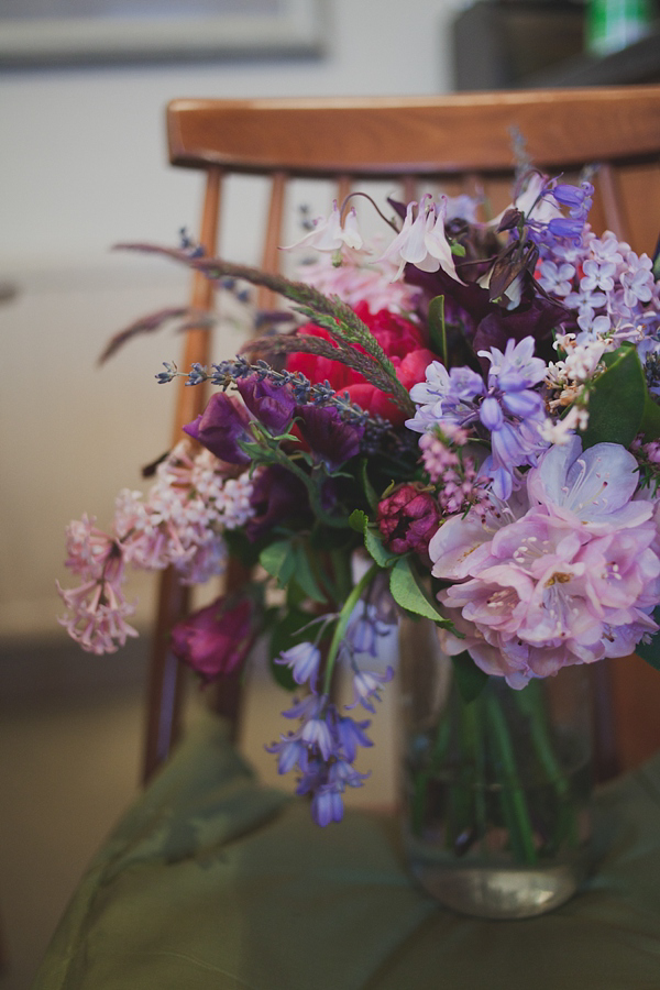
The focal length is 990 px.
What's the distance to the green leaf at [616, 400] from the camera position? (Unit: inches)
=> Somewhere near 17.5 in.
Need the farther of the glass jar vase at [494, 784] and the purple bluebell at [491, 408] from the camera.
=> The glass jar vase, by depth.
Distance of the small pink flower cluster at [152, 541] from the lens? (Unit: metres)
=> Looks like 0.534 m.
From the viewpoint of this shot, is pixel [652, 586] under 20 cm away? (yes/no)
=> no
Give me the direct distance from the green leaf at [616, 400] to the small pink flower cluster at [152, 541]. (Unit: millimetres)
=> About 250 mm apart.
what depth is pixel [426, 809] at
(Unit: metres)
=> Roughly 0.621 m.
